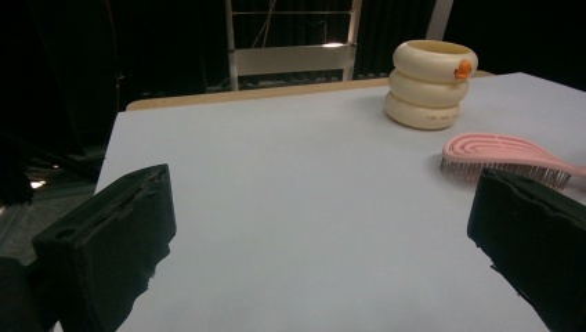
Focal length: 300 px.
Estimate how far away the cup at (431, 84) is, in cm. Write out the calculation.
Real size ≈ 9.8 cm
Opposite edges: (389, 77), (466, 91)
Size in the image = √((466 - 389)² + (91 - 77)²) = 78 px
Depth = focal length · real size / size in the image = 300 · 9.8 / 78 = 37.7 cm
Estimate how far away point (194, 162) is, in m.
0.323
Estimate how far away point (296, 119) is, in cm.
42.2
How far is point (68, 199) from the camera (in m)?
1.240
